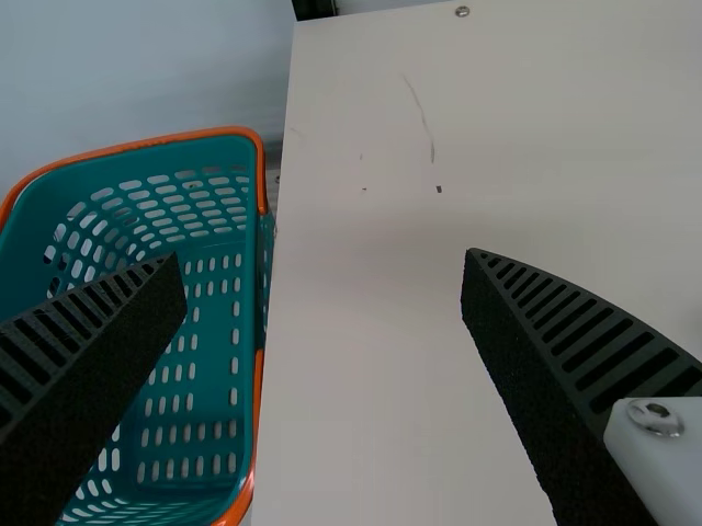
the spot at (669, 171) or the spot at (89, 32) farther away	The spot at (89, 32)
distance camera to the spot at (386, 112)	0.373 meters
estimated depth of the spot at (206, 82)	0.572 meters
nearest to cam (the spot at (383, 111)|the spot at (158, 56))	The spot at (383, 111)
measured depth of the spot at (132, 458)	0.495 meters
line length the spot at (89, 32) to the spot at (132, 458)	0.506 meters
